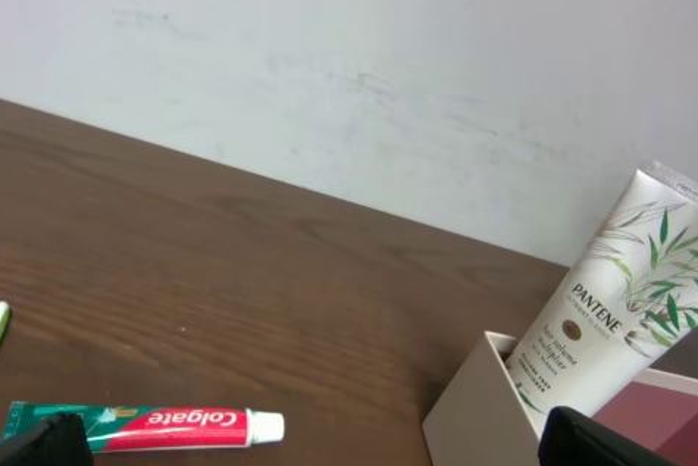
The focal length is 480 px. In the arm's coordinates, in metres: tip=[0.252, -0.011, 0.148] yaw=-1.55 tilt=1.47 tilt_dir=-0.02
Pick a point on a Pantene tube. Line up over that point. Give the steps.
Pantene tube: at (676, 252)
Spot straight below the gripper: below the picture
Offset right in the picture ≈ 0.164 m
Offset up in the picture ≈ 0.116 m
Picture right, in the arm's axes = (cos(yaw), sin(yaw)) = (cos(-1.55), sin(-1.55)) = (0.021, -1.000)
Picture up, in the arm's axes = (-sin(yaw), cos(yaw)) = (1.000, 0.021)
Move = offset right × picture right + offset up × picture up = 0.164 × (0.021, -1.000) + 0.116 × (1.000, 0.021) = (0.119, -0.162) m
Target = tip + move = (0.252, -0.011) + (0.119, -0.162) = (0.371, -0.173) m
Length of the move = √(0.119² + (-0.162)²) = 0.201 m
Lined up already (within 0.02 m)? 0.201 ≥ 0.02, so no
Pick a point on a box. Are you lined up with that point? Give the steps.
Box: at (679, 413)
Spot straight below the gripper: below the picture
Offset right in the picture ≈ 0.306 m
Offset up in the picture ≈ 0.160 m
Picture right, in the arm's axes = (cos(yaw), sin(yaw)) = (cos(-1.55), sin(-1.55)) = (0.021, -1.000)
Picture up, in the arm's axes = (-sin(yaw), cos(yaw)) = (1.000, 0.021)
Move = offset right × picture right + offset up × picture up = 0.306 × (0.021, -1.000) + 0.160 × (1.000, 0.021) = (0.166, -0.303) m
Target = tip + move = (0.252, -0.011) + (0.166, -0.303) = (0.418, -0.314) m
Length of the move = √(0.166² + (-0.303)²) = 0.345 m
Lined up (within 0.02 m)? 0.345 ≥ 0.02, so no
